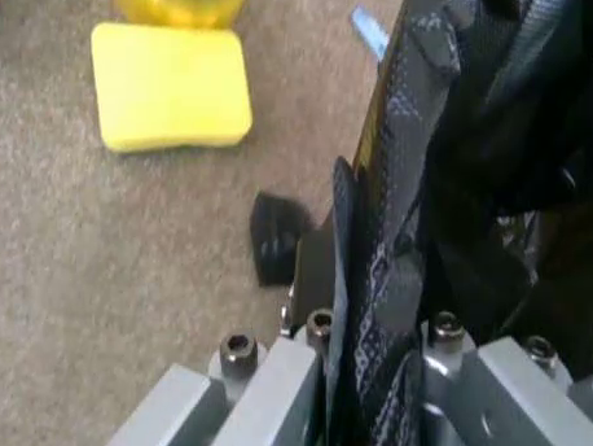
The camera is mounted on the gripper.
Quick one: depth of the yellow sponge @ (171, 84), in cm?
31.9 cm.
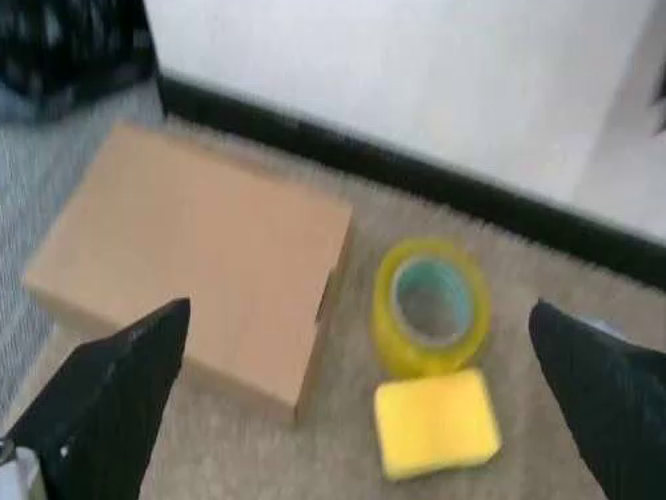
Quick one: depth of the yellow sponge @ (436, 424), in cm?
41.9 cm.
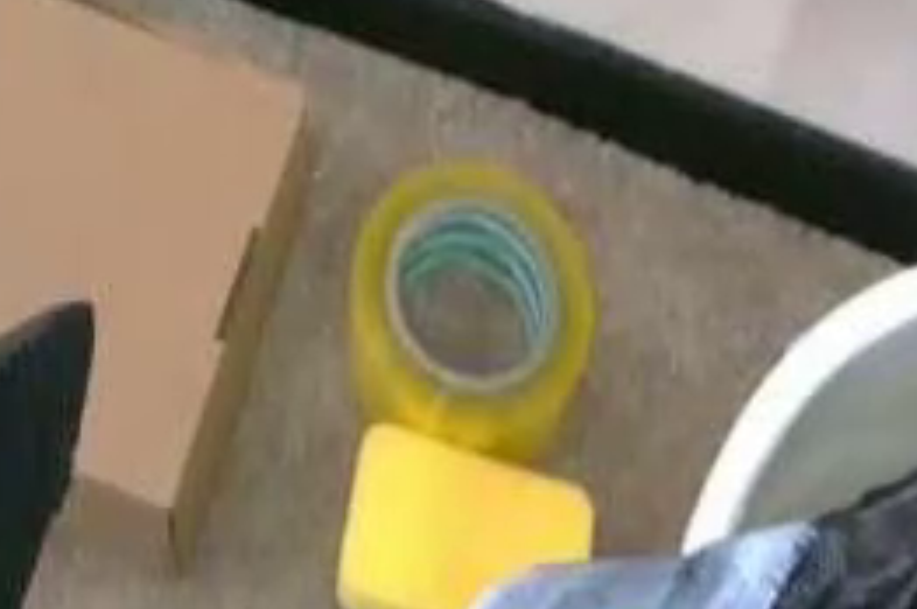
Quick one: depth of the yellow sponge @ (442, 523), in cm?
52.4 cm.
